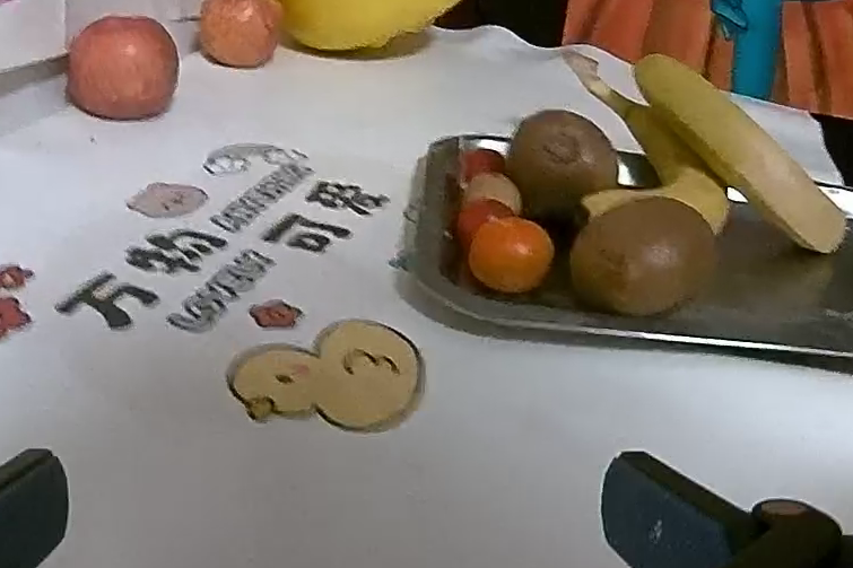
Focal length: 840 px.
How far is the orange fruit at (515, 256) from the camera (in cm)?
33.4
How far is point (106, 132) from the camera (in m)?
0.47
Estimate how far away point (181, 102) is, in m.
0.53
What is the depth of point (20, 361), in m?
0.27
